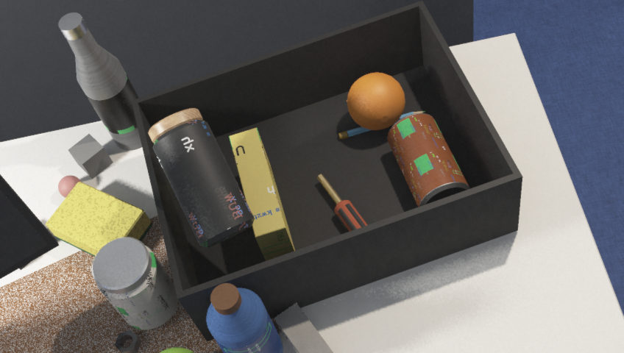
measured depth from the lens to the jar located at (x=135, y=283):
92.3 cm
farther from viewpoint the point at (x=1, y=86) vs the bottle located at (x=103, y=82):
the point at (x=1, y=86)
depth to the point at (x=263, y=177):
100.0 cm
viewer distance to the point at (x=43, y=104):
159.1 cm
